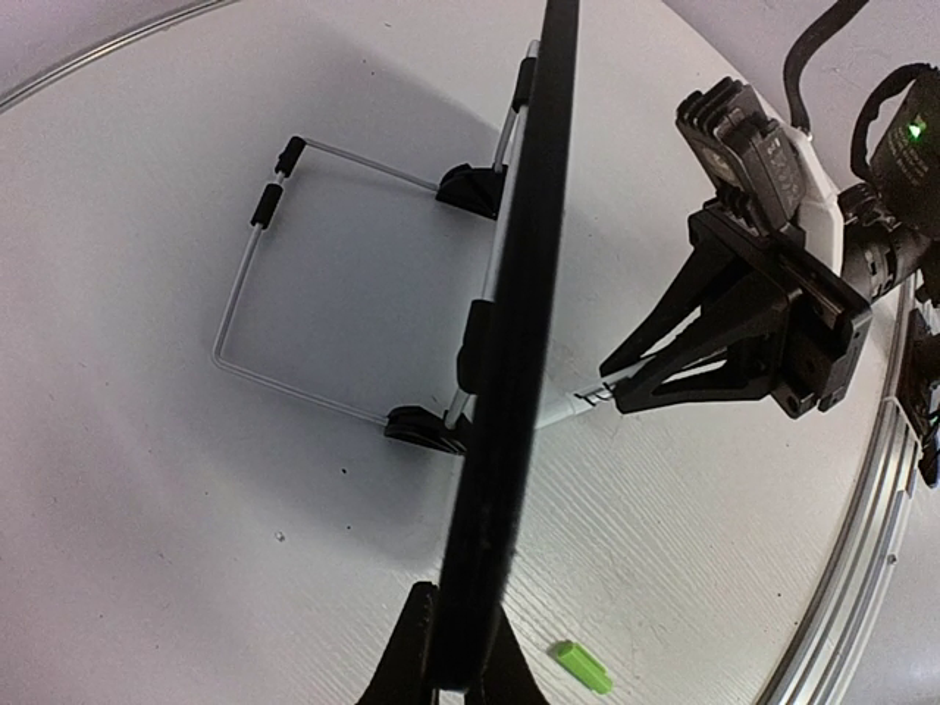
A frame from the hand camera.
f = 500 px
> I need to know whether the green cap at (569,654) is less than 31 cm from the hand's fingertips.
yes
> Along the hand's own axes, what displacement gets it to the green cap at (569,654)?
right: 6.1 cm / down: 17.1 cm / forward: 7.8 cm
